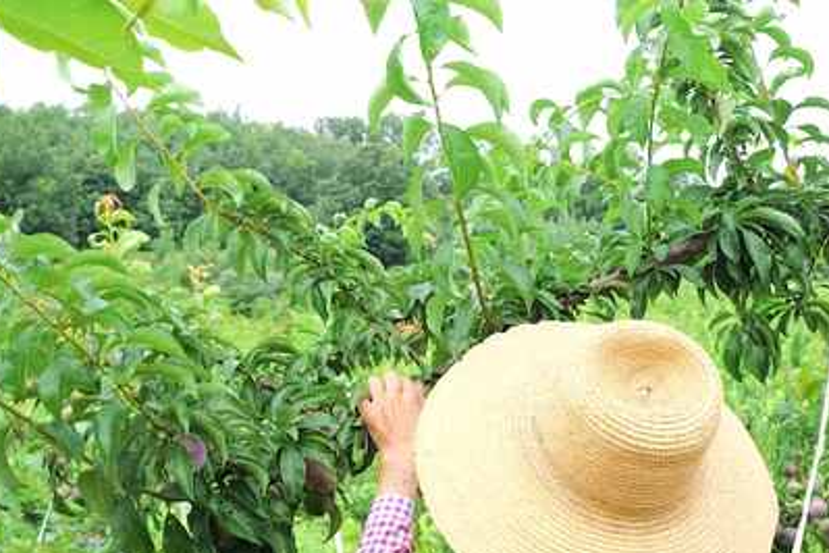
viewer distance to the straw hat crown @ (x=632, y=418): 2.03 metres.
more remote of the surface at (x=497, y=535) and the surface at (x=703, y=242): The surface at (x=703, y=242).
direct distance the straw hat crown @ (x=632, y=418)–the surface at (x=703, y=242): 0.57 metres.
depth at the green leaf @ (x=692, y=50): 2.20 metres.
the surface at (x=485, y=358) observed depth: 2.29 metres.
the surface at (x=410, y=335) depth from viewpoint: 2.57 metres.
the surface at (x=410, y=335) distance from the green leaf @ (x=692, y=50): 0.56 metres.
